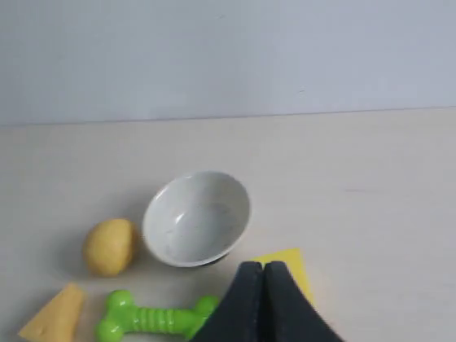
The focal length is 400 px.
[request] How big is the sideways gap from the hand to the white bowl at (196,217), and which way? Tell me briefly.
[reply] From here, 7.8 cm left.
[request] Along the tool's pointing axis, how far past the tip is the white bowl at (196,217)? Tell me briefly.
[reply] The white bowl at (196,217): 36.6 cm.
